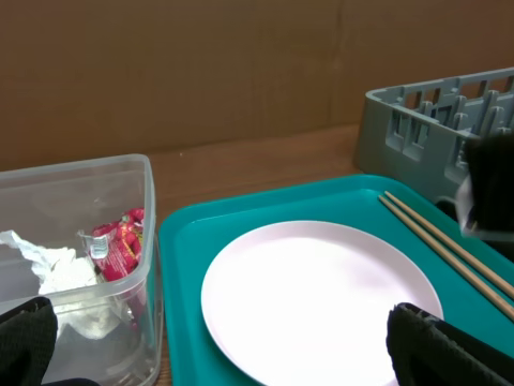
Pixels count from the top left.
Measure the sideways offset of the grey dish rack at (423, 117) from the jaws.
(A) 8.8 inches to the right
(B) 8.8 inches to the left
A
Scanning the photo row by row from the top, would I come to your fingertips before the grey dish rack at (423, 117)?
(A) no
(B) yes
A
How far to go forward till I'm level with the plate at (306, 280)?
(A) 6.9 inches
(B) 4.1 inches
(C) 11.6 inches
A
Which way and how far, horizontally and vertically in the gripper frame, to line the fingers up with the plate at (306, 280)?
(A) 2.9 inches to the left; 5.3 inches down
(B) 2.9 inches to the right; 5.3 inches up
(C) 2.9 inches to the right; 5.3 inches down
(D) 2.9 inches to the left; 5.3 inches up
C
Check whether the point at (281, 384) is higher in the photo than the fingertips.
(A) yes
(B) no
B
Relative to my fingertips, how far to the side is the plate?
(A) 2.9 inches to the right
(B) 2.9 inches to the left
A
